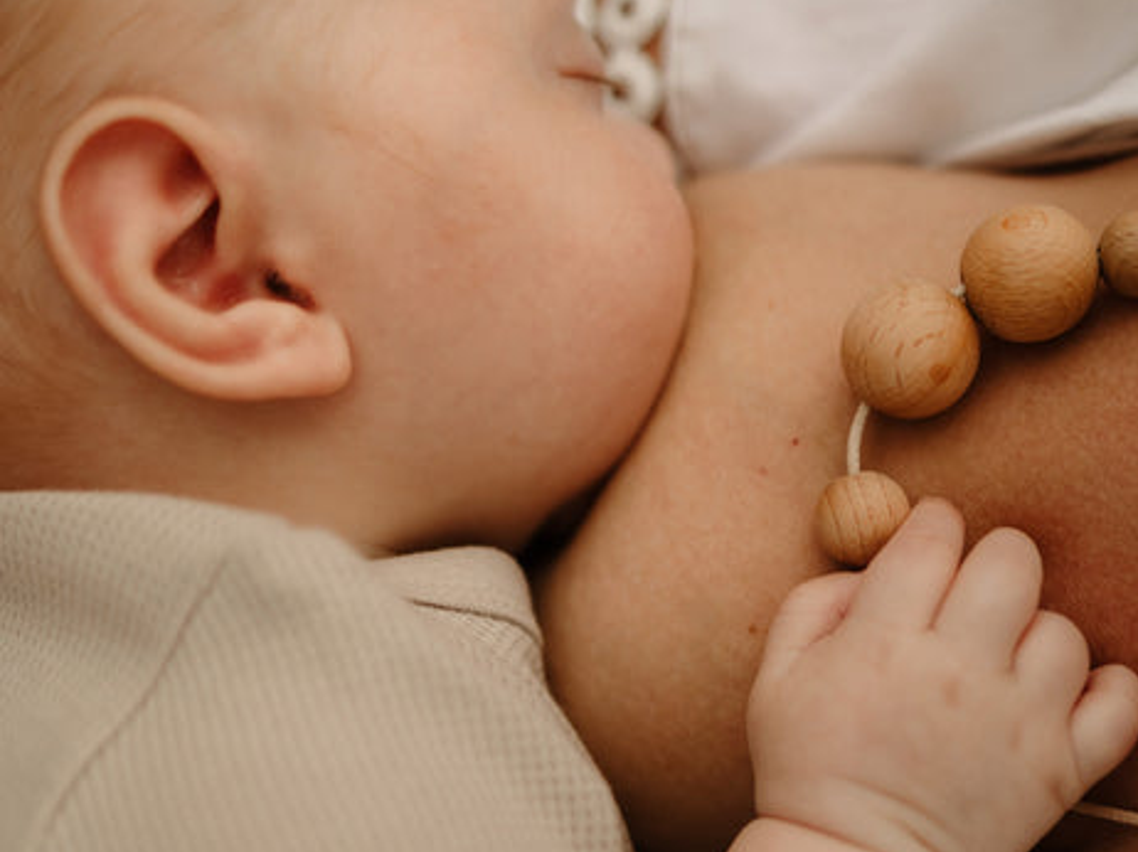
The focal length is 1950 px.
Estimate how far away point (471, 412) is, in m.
0.309
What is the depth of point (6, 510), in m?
0.292
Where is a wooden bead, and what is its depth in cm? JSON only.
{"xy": [910, 348], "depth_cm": 28.1}
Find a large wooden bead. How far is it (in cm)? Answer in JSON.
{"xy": [1030, 272], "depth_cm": 27.8}
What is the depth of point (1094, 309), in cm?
29.0
